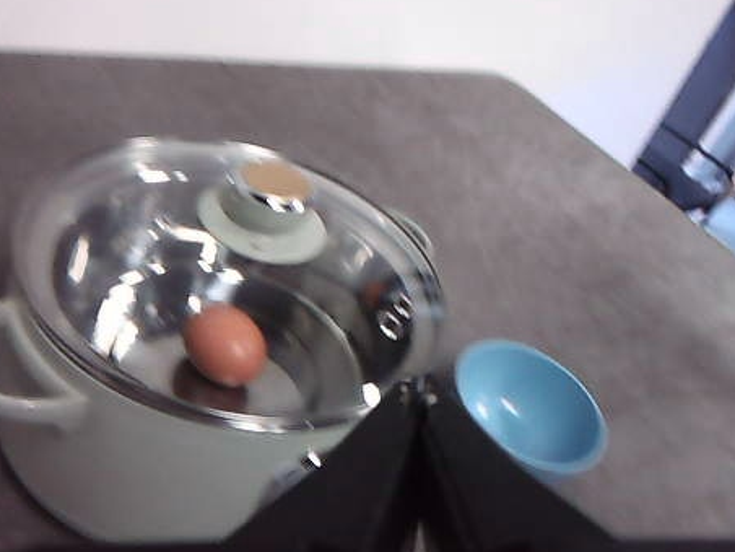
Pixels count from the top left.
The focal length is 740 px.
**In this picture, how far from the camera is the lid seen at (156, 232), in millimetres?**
462 millimetres from the camera.

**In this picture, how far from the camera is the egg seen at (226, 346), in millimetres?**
471 millimetres from the camera.

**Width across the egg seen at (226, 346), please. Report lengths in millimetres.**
44 millimetres, roughly.

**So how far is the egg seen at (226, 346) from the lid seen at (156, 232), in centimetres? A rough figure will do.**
Looks like 8 centimetres.

